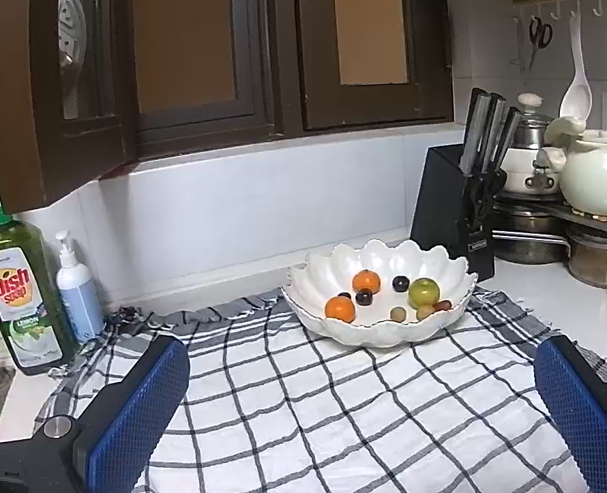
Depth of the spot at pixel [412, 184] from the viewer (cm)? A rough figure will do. Roughly 81 cm from the viewpoint.
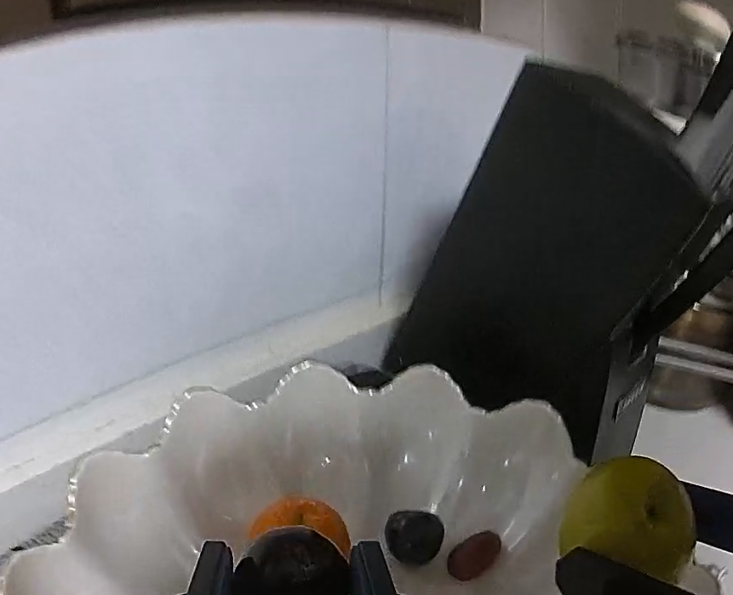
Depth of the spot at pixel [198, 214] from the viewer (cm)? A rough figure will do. Roughly 26 cm from the viewpoint.
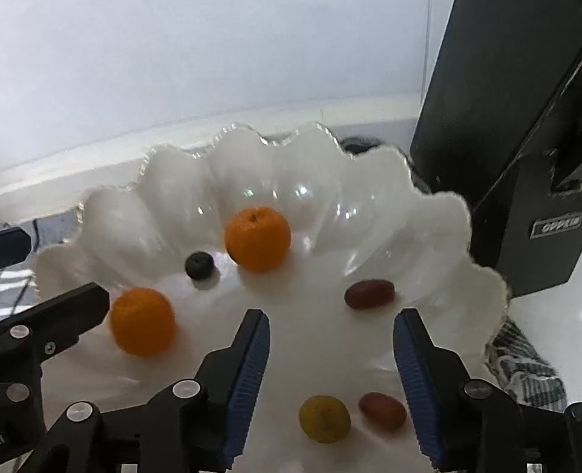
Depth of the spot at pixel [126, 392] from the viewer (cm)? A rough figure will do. Roughly 21 cm from the viewpoint.
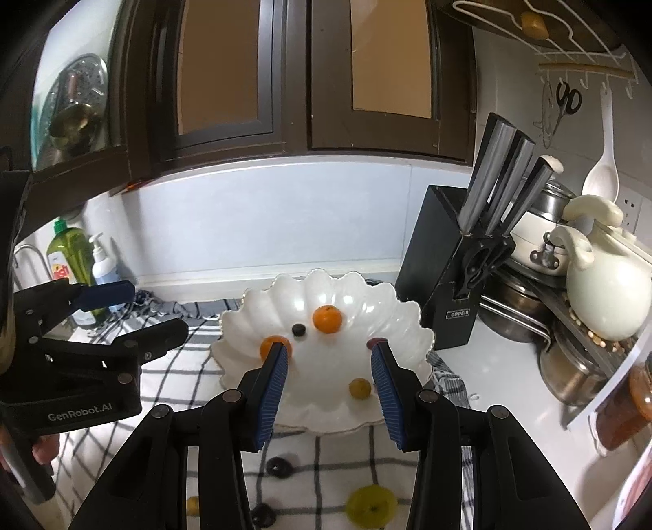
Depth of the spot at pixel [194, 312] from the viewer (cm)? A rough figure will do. Roughly 43 cm from the viewpoint.
